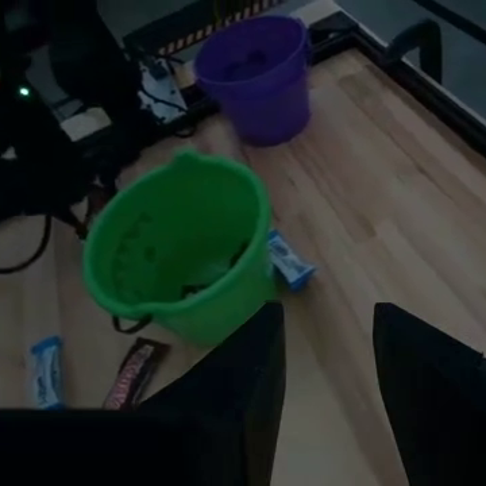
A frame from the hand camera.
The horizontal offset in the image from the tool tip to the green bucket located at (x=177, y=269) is 0.131 metres left.
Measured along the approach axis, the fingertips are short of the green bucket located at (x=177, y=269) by 0.329 metres.
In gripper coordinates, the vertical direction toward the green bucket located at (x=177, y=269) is down.
